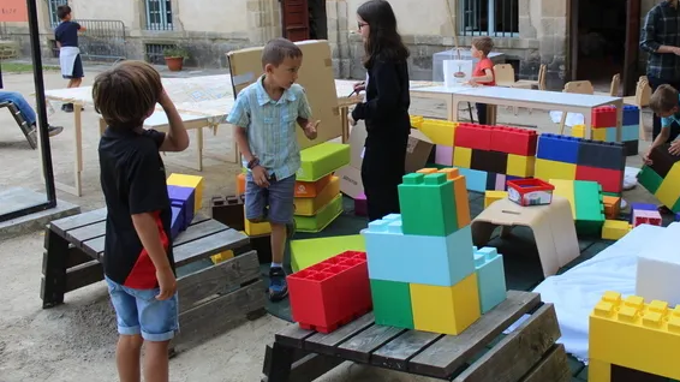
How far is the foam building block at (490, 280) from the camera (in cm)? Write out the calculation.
Opposite edges: (487, 246), (494, 307)
Physical size ≈ 23.4 cm
Apparent size = √((494 - 487)² + (307 - 246)²) = 61 px
Focal length ≈ 760 px
Distance = focal length × physical size / apparent size = 760 × 23.4 / 61 = 291.5 cm
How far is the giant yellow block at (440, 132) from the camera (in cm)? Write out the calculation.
Opposite edges: (418, 127), (455, 134)
Physical size ≈ 31.1 cm
Apparent size = √((455 - 418)² + (134 - 127)²) = 38 px
Distance = focal length × physical size / apparent size = 760 × 31.1 / 38 = 622.0 cm
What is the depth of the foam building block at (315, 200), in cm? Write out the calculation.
Opposite edges: (294, 212), (340, 184)
Physical size ≈ 36.8 cm
Apparent size = √((340 - 294)² + (212 - 184)²) = 54 px
Distance = focal length × physical size / apparent size = 760 × 36.8 / 54 = 517.9 cm
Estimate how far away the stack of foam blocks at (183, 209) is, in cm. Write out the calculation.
Opposite edges: (170, 174), (176, 237)
Physical size ≈ 35.1 cm
Apparent size = √((176 - 170)² + (237 - 174)²) = 63 px
Distance = focal length × physical size / apparent size = 760 × 35.1 / 63 = 423.4 cm
